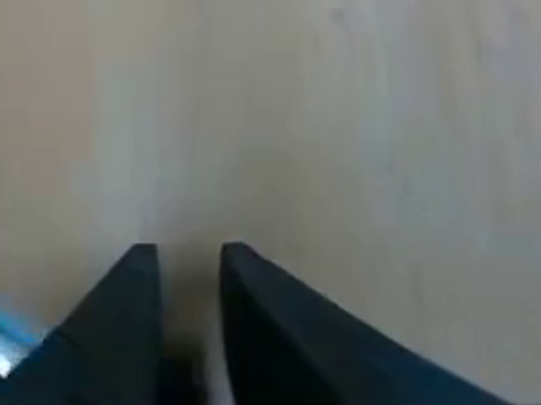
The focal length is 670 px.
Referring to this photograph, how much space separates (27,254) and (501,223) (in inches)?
3.11

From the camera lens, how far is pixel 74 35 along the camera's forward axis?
0.376ft

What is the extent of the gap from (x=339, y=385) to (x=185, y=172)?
2.23 inches

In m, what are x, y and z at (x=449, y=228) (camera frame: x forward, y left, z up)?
(0.116, -0.028, -0.004)

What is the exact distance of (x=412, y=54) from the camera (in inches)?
4.60

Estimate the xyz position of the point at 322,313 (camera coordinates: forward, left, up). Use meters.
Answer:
(0.083, -0.006, -0.013)

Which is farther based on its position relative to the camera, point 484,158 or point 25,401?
point 484,158

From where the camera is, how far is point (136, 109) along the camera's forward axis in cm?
11.5

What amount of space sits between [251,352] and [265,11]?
2.33 inches

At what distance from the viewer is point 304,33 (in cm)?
11.6

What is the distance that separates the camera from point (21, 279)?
0.369 ft

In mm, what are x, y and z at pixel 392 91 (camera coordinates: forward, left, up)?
(117, -20, 19)

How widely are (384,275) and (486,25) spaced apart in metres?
0.045

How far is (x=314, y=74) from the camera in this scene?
0.116 metres

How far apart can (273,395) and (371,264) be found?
4.0cm

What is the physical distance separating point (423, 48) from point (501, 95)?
14mm

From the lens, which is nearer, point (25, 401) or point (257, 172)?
point (25, 401)

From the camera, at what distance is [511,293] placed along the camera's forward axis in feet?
0.383

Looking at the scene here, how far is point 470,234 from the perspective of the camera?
0.117m

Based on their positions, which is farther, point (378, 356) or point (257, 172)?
point (257, 172)

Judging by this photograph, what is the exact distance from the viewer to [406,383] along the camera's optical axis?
68 millimetres
